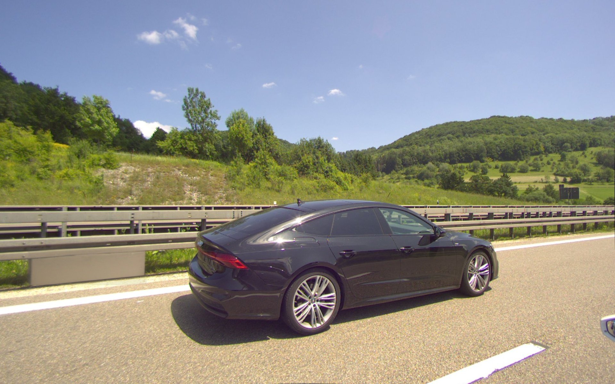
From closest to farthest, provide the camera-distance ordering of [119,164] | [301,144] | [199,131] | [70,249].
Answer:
[70,249] < [119,164] < [199,131] < [301,144]

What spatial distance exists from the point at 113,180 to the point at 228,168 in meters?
10.8

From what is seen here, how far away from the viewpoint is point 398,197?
4046cm

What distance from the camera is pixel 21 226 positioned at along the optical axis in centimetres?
630

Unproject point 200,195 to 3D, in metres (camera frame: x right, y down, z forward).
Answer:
(-9.72, 0.07, 28.06)

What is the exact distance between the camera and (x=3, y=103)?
61.6m

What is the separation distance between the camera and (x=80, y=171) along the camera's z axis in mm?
27432

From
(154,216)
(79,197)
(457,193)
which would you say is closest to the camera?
(154,216)

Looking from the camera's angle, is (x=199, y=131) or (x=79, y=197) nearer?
(x=79, y=197)

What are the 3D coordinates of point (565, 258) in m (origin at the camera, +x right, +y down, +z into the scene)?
(6.25, 1.50, 7.70)

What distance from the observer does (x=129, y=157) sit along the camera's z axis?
3269 cm

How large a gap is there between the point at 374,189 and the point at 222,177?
770 inches

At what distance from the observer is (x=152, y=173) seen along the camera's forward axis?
30646 millimetres

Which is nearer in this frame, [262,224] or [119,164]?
[262,224]

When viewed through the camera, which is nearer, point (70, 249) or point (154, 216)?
point (70, 249)

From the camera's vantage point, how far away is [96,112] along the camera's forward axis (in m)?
31.8

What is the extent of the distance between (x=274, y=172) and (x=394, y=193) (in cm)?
1596

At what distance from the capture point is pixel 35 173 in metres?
25.2

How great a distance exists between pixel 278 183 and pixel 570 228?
25.0 meters

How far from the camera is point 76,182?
989 inches

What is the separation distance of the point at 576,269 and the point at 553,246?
11.7 ft

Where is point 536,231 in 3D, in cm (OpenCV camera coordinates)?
(987, 154, 1373)

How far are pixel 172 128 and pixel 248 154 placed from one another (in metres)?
13.0
